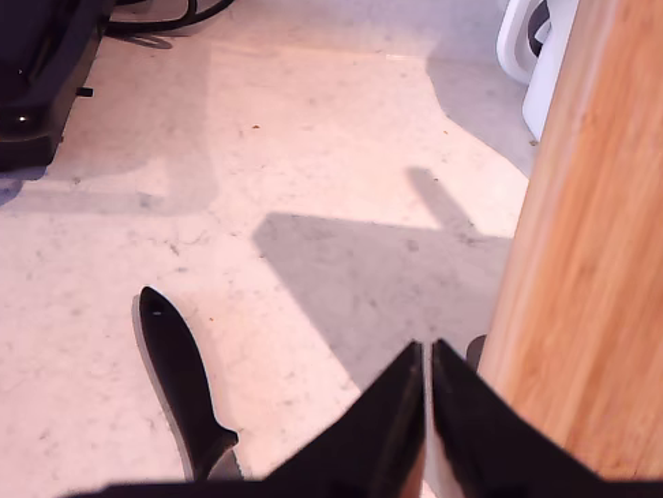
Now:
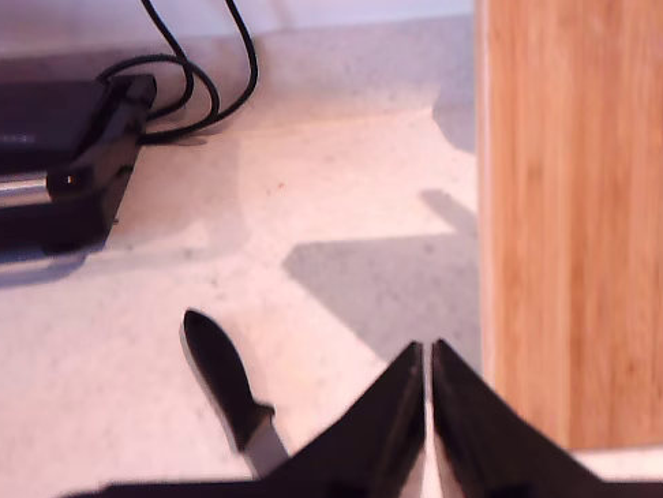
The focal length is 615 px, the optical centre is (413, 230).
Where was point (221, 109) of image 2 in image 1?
[196, 14]
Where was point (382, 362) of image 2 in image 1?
[359, 382]
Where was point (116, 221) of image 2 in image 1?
[61, 140]
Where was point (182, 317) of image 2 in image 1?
[137, 293]
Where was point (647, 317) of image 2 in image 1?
[649, 419]
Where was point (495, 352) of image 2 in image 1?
hidden
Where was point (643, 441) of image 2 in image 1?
out of view
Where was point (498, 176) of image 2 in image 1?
[547, 269]
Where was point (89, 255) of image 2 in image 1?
[26, 182]
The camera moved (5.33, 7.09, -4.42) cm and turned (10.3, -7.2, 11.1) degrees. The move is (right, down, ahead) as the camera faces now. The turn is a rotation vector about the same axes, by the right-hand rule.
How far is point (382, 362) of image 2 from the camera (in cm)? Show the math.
Match in image 1: (359, 382)
Lens distortion: small
With the camera's turn undone = (359, 382) rotated by (-10.3, 7.2, -11.1) degrees = (479, 506)
Shift in y = 506 - 362 = 144 px
Pixels from centre = 506 - 230 = 276 px
Depth = (focal length * move down - pixels from centre * move ahead) / shift = (615 * 7.09 - 276 * (-4.42)) / 144 = (4360.35 - (-1219.92)) / 144 = 5580.27 / 144 = 38.8 cm
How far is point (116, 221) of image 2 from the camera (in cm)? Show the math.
Match in image 1: (61, 140)
Lens distortion: small
With the camera's turn undone = (61, 140) rotated by (-10.3, 7.2, -11.1) degrees = (158, 311)
Shift in y = 311 - 221 = 90 px
Pixels from centre = 311 - 230 = 81 px
Depth = (focal length * move down - pixels from centre * move ahead) / shift = (615 * 7.09 - 81 * (-4.42)) / 90 = (4360.35 - (-358.02)) / 90 = 4718.37 / 90 = 52.4 cm
